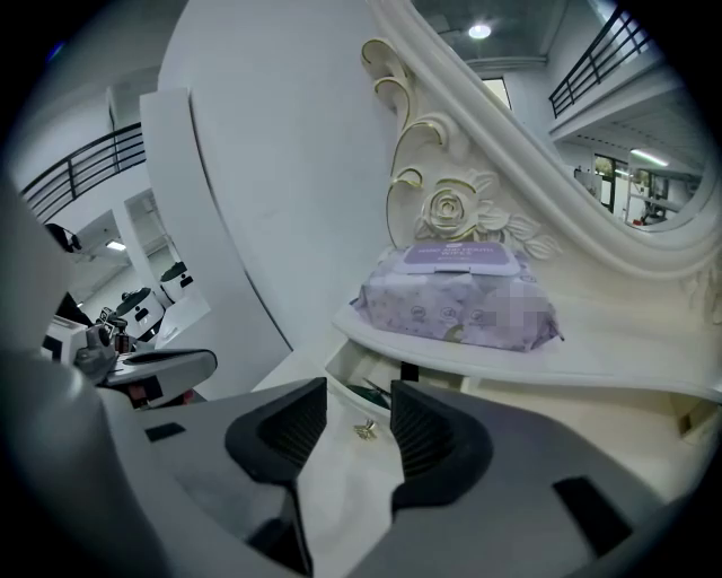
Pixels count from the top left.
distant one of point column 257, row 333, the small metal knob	point column 257, row 333
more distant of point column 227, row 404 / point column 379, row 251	point column 379, row 251
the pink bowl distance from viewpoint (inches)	can't see any pink bowl
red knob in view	no
